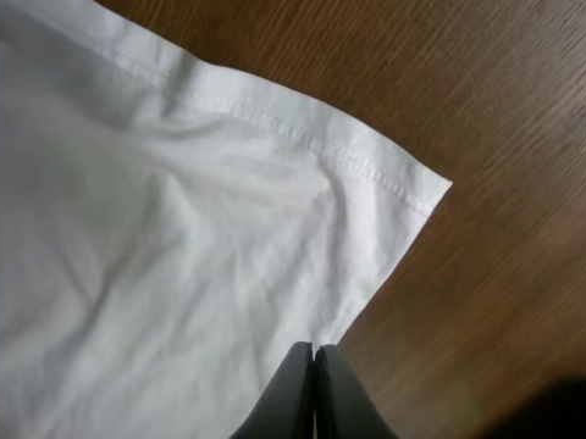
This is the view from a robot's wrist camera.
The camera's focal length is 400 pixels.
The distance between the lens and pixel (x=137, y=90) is 0.179 m.
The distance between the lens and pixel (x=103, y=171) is 0.199 m.
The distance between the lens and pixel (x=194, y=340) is 0.242 m.
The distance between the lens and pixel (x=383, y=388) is 0.238 m.
